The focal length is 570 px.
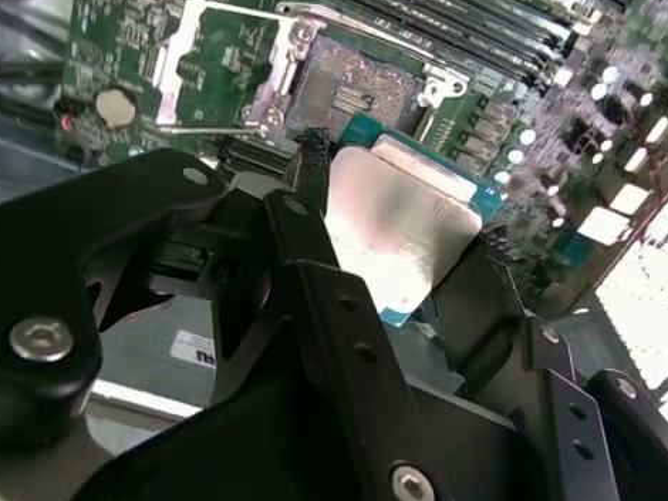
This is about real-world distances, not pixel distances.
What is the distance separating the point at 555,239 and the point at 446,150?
90 millimetres

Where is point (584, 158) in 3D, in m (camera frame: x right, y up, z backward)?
(0.139, 0.051, -0.307)

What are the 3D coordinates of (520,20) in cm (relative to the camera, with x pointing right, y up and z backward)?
(9.0, 11.0, -26.7)

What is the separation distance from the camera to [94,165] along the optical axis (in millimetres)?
319

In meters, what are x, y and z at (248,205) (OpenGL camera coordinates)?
(-0.017, 0.009, -0.113)

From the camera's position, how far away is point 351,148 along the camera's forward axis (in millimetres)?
136

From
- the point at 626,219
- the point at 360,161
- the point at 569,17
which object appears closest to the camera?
the point at 360,161

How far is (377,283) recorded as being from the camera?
157 millimetres

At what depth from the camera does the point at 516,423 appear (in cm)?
9.4

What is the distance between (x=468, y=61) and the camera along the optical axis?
28.1 centimetres

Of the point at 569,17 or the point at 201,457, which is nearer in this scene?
the point at 201,457

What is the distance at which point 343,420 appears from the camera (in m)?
0.066

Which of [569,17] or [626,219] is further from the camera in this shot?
[626,219]

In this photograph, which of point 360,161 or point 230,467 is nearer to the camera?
point 230,467

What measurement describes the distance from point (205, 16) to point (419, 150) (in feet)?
0.601

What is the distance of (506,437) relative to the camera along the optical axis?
0.088m

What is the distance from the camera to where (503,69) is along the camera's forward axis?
279 mm

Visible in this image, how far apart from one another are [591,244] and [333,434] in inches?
11.71

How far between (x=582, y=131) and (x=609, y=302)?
93mm

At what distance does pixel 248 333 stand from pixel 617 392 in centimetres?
7.2

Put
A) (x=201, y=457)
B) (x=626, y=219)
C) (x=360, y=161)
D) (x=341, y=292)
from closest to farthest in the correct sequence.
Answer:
(x=201, y=457)
(x=341, y=292)
(x=360, y=161)
(x=626, y=219)

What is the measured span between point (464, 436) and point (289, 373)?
28 mm

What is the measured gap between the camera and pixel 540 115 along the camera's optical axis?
295mm
